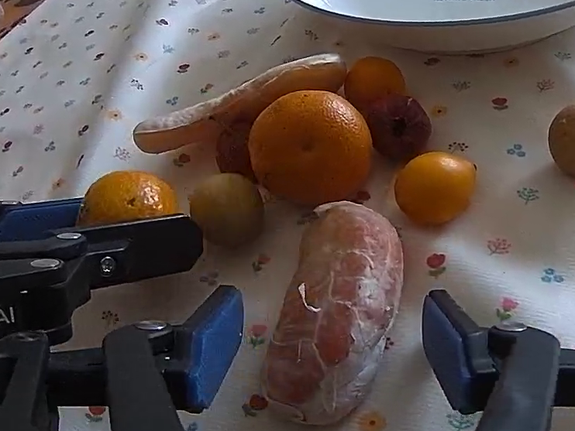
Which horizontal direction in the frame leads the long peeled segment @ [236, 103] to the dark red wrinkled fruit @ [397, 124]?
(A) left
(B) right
(B) right
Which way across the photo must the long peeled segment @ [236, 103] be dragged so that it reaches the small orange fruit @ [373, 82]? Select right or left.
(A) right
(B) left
(A) right
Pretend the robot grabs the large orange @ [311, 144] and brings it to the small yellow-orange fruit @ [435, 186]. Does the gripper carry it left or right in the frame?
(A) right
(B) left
(A) right
